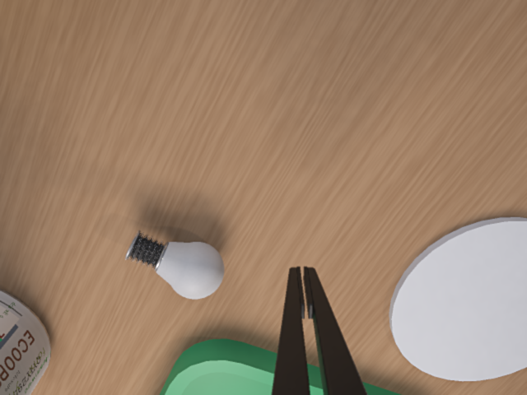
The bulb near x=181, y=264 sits 0.052 meters from the gripper's fingertips.
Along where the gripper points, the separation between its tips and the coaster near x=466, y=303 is 0.040 meters.
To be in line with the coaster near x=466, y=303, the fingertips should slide 0.087 meters right.
